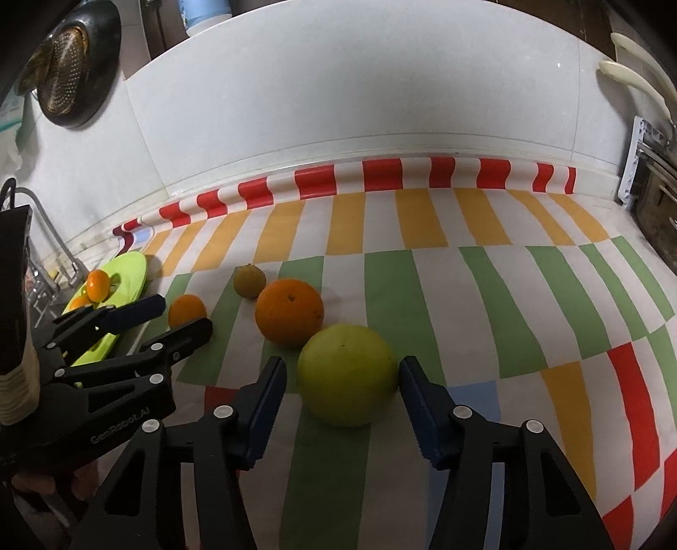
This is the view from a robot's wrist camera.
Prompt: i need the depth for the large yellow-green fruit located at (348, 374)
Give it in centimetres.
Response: 10.0 centimetres

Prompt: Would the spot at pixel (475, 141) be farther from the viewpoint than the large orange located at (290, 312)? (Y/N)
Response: Y

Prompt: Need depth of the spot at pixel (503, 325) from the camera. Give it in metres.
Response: 0.145 metres

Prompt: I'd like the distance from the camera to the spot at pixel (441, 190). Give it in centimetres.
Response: 26.7 centimetres

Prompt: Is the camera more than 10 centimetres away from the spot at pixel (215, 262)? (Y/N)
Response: Y

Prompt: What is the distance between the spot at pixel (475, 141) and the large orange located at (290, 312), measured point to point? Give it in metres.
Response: 0.283 metres

